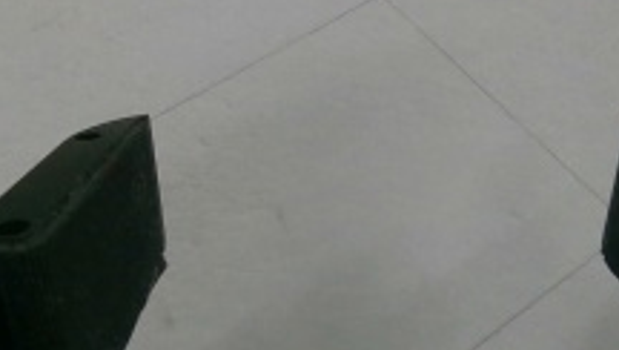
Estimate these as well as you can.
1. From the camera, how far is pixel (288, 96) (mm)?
162 millimetres.
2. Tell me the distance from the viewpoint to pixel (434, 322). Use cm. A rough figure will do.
13 centimetres.
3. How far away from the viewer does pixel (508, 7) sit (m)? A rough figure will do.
0.17 metres.
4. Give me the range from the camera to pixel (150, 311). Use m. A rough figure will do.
0.13 metres.
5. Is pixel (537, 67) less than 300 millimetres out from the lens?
Yes.
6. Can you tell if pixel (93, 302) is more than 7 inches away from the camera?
No.
